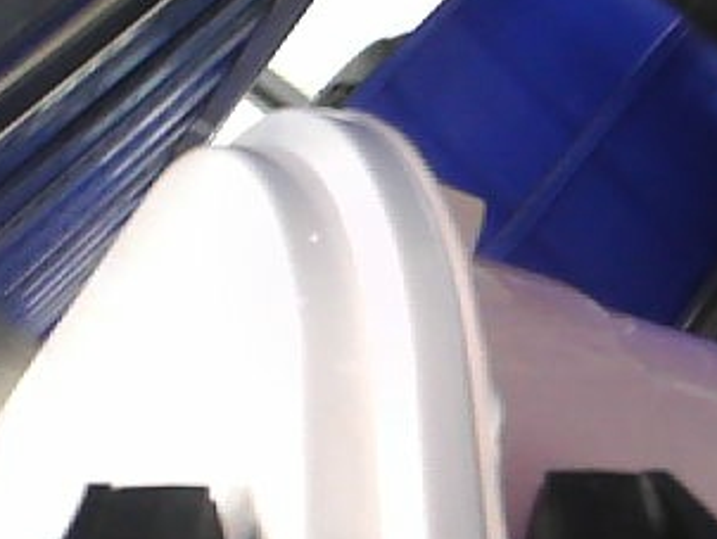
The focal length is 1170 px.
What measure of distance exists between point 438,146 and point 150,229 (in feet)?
2.41

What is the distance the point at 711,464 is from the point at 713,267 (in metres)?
0.78

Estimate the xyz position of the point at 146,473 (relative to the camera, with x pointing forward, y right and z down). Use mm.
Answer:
(155, -28, 27)

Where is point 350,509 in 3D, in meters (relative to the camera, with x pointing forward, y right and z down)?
(0.107, -0.001, 0.022)

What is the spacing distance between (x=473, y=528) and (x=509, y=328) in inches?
2.37

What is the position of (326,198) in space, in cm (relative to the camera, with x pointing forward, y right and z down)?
(13.3, -0.4, -0.8)

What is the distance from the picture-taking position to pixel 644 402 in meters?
0.16

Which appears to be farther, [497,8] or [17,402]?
[497,8]

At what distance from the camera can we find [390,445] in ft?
0.36

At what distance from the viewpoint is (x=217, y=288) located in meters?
0.14

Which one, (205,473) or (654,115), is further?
(654,115)

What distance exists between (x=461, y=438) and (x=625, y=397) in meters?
0.05

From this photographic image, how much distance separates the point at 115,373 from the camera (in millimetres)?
180

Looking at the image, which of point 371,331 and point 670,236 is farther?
point 670,236

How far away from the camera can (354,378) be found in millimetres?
116

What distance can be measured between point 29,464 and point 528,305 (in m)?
0.10

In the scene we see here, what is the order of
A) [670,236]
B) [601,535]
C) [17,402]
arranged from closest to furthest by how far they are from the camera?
[601,535] → [17,402] → [670,236]

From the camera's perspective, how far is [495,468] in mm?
110

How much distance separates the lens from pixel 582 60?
35.31 inches

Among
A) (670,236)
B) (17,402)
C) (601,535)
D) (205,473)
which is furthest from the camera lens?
(670,236)

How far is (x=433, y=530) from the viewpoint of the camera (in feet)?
0.34

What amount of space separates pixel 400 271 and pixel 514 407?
0.124 feet

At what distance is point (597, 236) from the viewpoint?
0.89 metres
